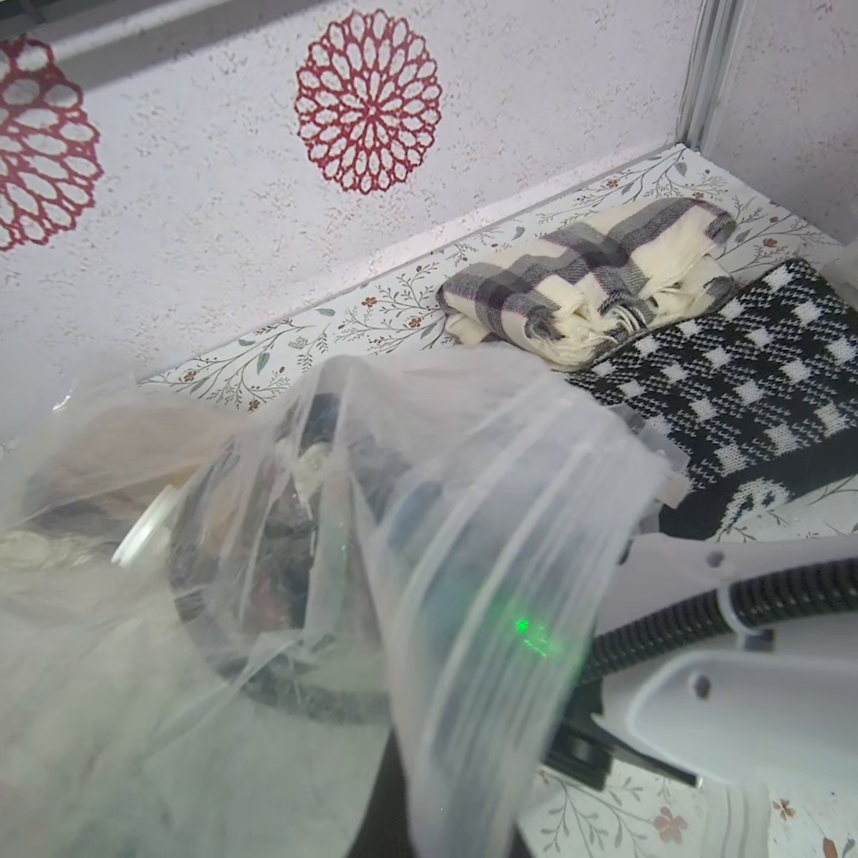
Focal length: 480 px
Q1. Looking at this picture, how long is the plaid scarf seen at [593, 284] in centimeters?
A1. roughly 28.0 cm

